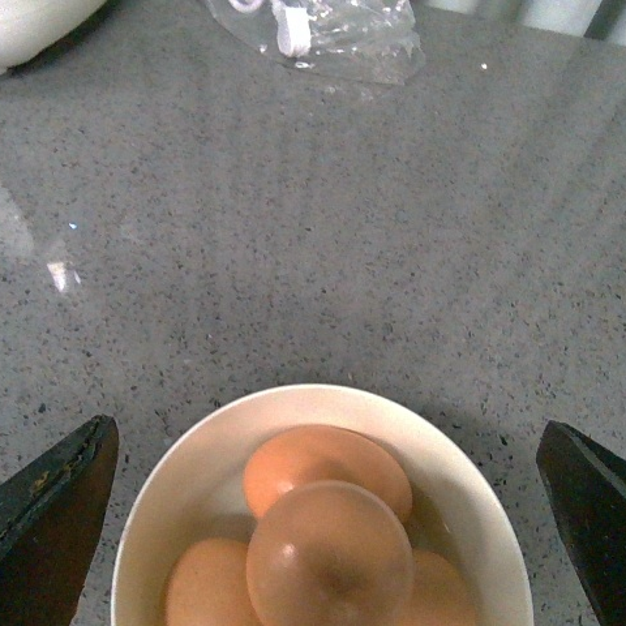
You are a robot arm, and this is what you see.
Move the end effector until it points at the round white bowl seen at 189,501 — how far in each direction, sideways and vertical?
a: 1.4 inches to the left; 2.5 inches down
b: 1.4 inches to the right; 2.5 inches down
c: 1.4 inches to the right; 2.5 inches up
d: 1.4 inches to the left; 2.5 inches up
a
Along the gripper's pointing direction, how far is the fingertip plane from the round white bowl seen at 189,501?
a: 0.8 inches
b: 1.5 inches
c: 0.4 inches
b
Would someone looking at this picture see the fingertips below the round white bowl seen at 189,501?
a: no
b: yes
a
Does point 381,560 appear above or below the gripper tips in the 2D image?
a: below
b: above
a
